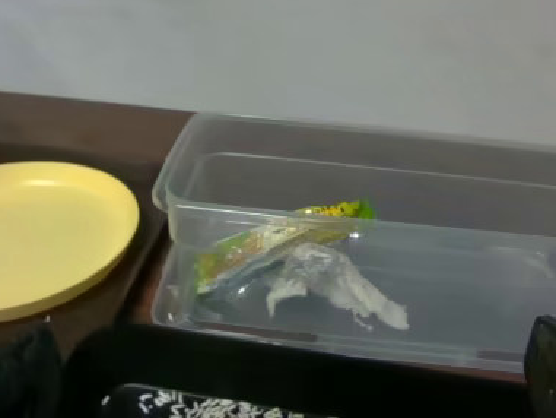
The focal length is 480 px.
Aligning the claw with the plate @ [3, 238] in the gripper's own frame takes 21 cm left and 11 cm down.
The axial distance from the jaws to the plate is 24 cm.
